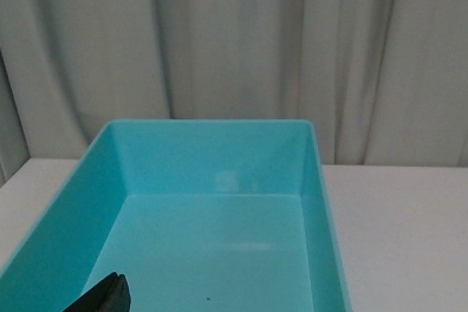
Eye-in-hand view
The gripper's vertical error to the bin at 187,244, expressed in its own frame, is 9.6 inches down.
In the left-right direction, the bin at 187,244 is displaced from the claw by 3.7 inches left.
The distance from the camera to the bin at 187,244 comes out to 19.8 inches.
